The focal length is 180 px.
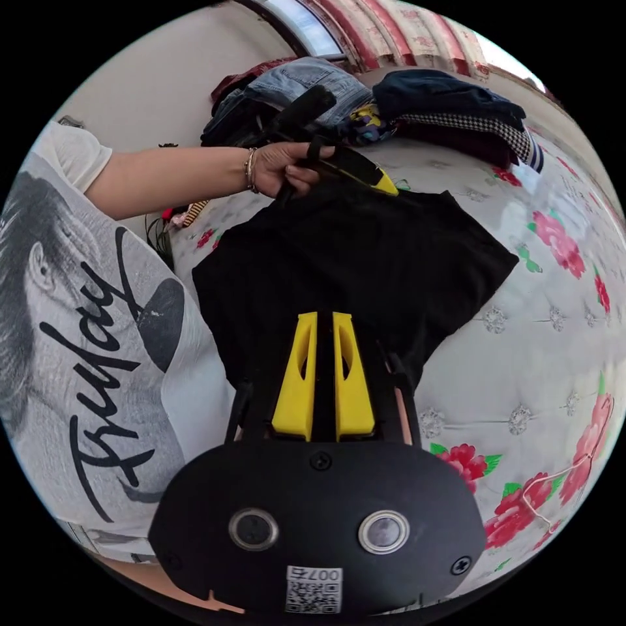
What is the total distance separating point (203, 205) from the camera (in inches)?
25.82

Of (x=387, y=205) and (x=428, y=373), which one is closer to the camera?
(x=428, y=373)

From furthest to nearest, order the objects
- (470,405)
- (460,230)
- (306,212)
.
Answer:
(306,212) > (460,230) > (470,405)

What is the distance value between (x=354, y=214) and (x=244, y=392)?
0.959 feet

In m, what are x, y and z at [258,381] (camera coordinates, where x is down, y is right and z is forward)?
(0.026, -0.025, 0.075)

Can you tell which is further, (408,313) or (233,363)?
(233,363)

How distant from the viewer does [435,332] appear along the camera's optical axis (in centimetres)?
16.9

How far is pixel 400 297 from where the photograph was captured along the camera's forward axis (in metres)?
0.197

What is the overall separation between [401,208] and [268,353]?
0.284m

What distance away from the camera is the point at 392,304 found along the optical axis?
19.8 cm

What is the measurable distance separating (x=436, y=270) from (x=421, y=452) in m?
0.210

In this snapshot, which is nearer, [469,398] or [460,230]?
[469,398]

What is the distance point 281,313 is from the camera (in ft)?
0.828

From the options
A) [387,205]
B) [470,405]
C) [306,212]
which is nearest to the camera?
[470,405]

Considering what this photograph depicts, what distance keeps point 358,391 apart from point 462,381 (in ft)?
0.520

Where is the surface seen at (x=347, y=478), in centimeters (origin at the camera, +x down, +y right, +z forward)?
(4.4, 0.9, 3.9)

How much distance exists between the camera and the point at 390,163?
0.974ft

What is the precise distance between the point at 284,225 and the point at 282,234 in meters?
0.023

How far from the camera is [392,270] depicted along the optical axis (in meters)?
0.213

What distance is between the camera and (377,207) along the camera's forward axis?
0.813ft

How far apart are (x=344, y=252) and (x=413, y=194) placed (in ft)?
0.529

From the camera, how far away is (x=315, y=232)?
28.4 cm

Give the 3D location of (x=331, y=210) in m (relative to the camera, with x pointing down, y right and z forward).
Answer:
(-0.193, 0.030, 0.285)
